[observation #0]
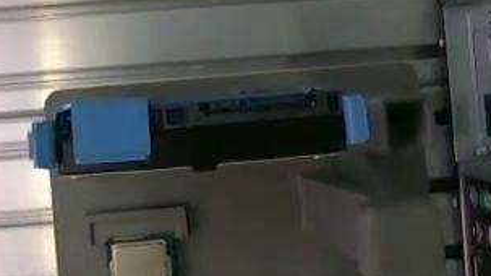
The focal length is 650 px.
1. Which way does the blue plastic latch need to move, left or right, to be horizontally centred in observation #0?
Right
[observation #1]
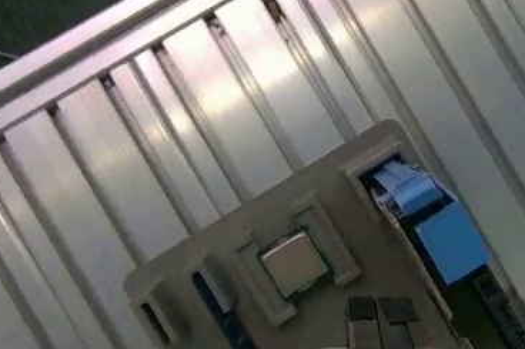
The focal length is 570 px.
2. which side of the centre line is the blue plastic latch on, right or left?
Right
